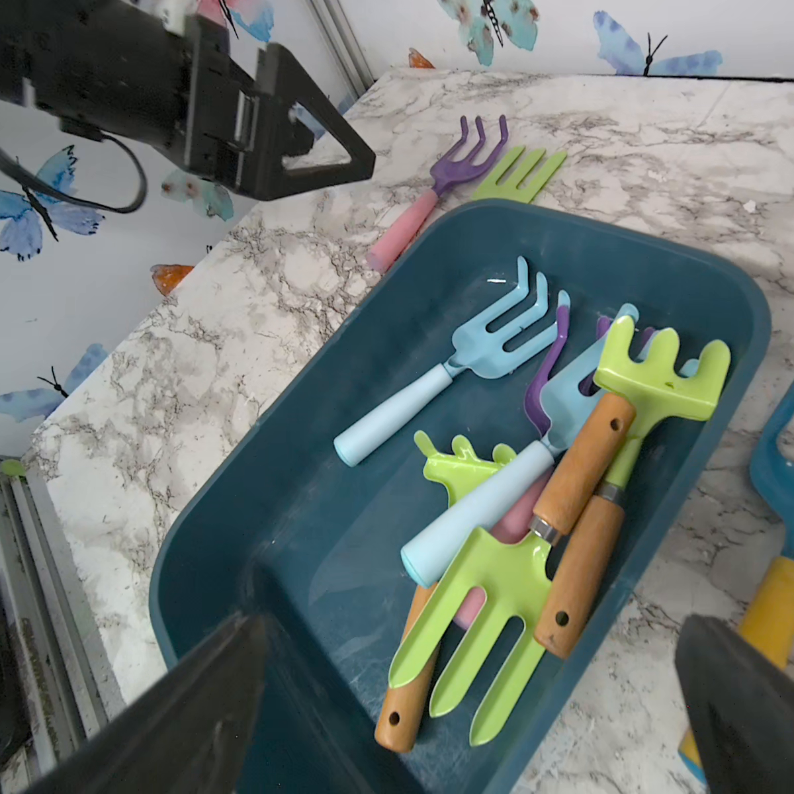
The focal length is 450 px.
1. How far the fingers are from the wooden handle at x=593, y=458? Use cm. Answer in a sentence.
The wooden handle at x=593, y=458 is 16.8 cm away.
2. How far in the gripper's pointing direction does the yellow handle at x=775, y=611 lie beyond the fingertips? Use cm. Answer in a sentence.
That'd be 8.2 cm.
3. From the wrist camera, does the yellow handle at x=775, y=611 show up left or right of the gripper? Tell me briefly.
Going by the photo, right.
